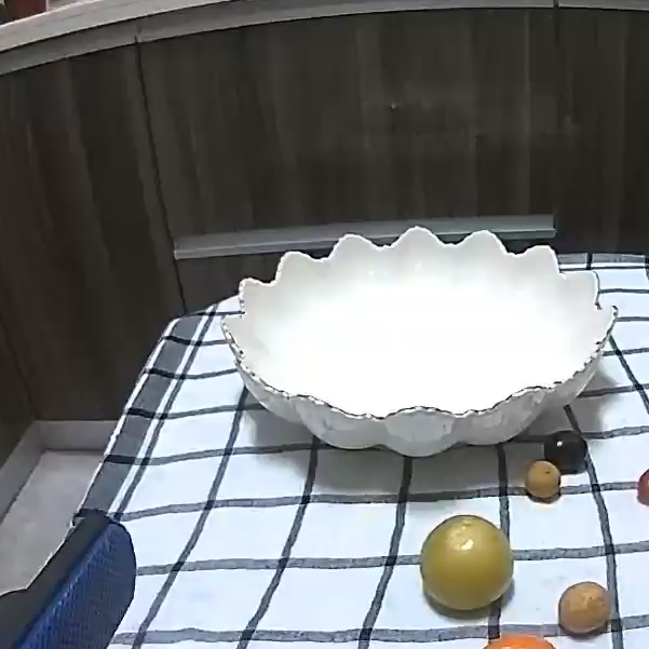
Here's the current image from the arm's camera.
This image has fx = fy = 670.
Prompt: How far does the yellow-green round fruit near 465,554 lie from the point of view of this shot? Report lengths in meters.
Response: 0.308 m.

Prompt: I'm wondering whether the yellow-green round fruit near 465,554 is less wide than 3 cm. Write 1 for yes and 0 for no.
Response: 0

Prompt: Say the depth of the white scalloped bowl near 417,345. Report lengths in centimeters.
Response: 55.3 cm.

